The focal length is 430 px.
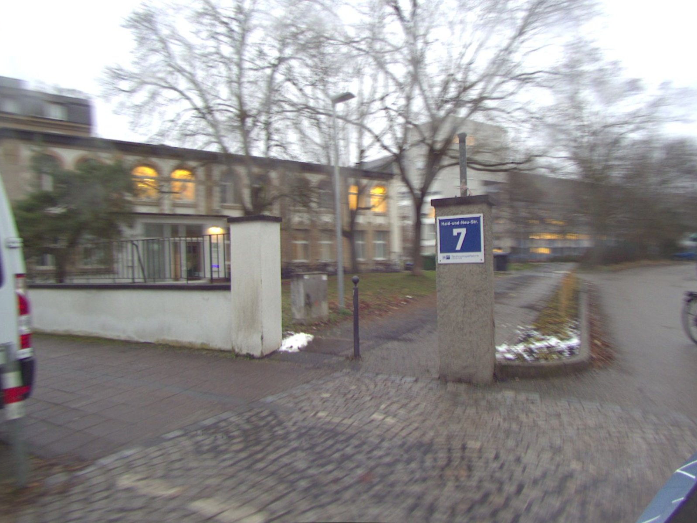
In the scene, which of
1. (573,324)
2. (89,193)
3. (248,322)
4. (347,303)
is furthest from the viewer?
(89,193)

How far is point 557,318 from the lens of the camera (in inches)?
314

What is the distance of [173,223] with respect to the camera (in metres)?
23.6

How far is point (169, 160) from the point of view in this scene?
25328 mm

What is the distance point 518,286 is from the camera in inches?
572

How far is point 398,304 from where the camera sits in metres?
10.9

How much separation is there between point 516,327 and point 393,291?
6161 millimetres

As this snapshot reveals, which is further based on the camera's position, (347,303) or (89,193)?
(89,193)

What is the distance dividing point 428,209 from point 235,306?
58.8 metres

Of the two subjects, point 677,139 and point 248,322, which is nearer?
point 248,322

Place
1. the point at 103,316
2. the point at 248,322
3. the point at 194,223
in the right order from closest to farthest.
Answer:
the point at 248,322
the point at 103,316
the point at 194,223

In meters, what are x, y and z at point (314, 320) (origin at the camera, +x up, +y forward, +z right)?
(-1.09, 8.21, -0.65)

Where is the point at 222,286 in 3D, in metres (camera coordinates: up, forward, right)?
(-0.36, 6.38, -1.87)

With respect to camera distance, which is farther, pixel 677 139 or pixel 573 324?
pixel 677 139

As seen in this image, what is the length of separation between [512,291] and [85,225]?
1592cm

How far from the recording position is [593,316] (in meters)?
8.11

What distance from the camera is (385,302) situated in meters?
11.0

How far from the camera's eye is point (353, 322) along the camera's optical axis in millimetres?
8503

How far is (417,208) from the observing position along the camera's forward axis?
212 feet

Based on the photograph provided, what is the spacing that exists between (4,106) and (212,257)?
406 cm

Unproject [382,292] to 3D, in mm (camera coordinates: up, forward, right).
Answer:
(-921, 13332, 1043)

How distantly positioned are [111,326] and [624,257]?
35182 mm

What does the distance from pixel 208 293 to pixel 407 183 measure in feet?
44.9
